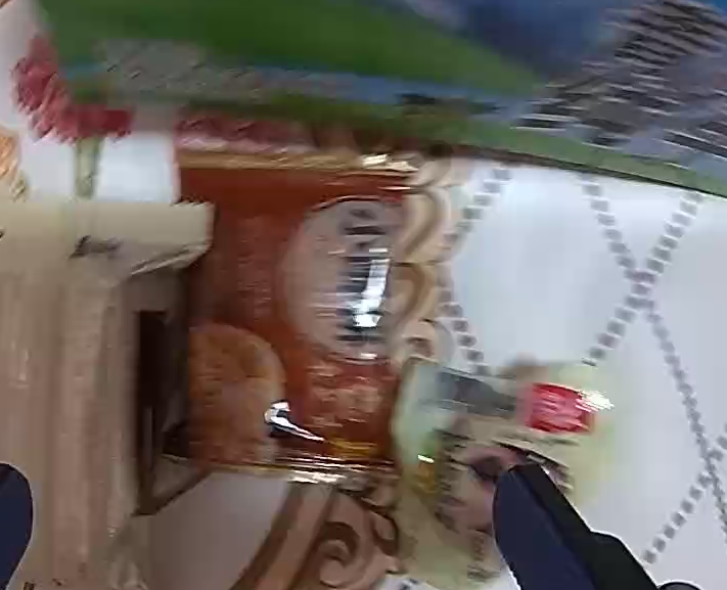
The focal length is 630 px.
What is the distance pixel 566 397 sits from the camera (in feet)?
0.535

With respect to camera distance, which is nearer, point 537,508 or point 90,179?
point 537,508

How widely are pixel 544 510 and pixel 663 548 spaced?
10.6 centimetres

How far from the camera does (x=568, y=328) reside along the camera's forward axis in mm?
175

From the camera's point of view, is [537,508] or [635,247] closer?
[537,508]

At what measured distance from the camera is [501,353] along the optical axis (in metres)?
0.173

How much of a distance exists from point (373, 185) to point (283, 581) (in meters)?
0.113

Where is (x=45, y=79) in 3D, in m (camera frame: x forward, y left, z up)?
(0.154, 0.088, 0.062)

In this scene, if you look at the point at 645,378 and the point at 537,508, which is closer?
the point at 537,508

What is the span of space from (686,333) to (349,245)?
10.9 cm

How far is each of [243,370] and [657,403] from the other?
0.123m

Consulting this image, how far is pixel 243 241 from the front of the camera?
163mm

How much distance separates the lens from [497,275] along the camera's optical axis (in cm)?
17.4

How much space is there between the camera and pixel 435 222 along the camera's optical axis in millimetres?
172

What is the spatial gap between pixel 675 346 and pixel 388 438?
0.094 meters

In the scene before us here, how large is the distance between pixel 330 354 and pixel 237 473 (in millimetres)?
41

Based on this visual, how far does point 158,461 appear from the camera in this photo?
0.159 m

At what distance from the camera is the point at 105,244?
14.5 cm

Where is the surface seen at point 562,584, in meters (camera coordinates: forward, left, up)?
(0.088, -0.033, -0.044)

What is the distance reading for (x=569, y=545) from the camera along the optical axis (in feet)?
0.291

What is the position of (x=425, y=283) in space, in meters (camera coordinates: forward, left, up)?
(0.172, -0.017, 0.003)
